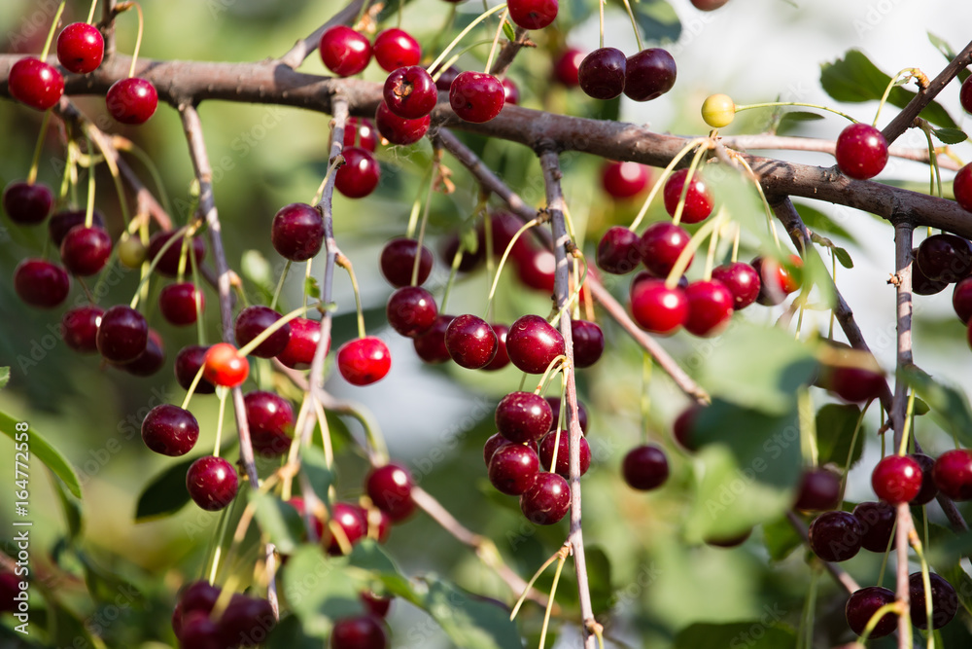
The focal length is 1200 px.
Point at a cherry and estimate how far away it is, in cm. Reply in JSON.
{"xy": [268, 422], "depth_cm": 32.0}
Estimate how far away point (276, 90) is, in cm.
35.0
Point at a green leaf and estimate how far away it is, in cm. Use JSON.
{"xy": [872, 87], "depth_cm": 36.4}
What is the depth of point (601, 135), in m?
0.322
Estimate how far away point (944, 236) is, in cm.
29.3
